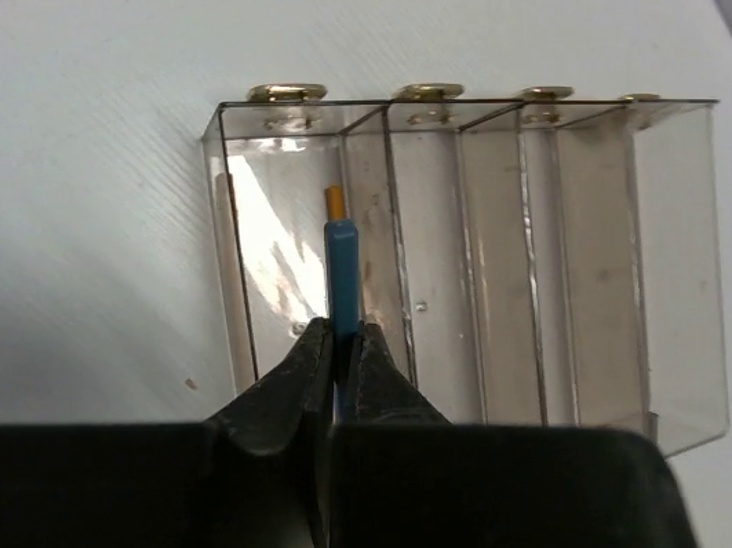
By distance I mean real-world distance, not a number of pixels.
What distance separates the spot at pixel (133, 233) from the spot at pixel (237, 79)? Round it. Tell me briefly.
About 10 cm, straight-line.

What distance separates the spot at pixel (349, 412) from the spot at pixel (501, 306)? Round it. Tell me briefly.
About 29 cm, straight-line.

What distance separates the spot at pixel (666, 68) from the spot at pixel (636, 419)? Round it. Tell me briefly.
About 28 cm, straight-line.

From where this photo was taken, how far away is the spot at pixel (237, 79)? Round it. Tell me briefly.
About 29 cm.

How far does the camera sit from the spot at pixel (666, 68)? Round it. Answer in a sentence.
It's roughly 42 cm from the lens.

In this image, is the spot at pixel (218, 212) over 10 cm away from the camera? Reply YES or NO.
YES.

Estimate the distance from the camera to the spot at pixel (349, 412). Round it. Tell me briefly.
About 8 cm.

Compare the depth of the spot at pixel (636, 419) and the spot at pixel (133, 233); which is closer to the camera? Tell me briefly.
the spot at pixel (133, 233)

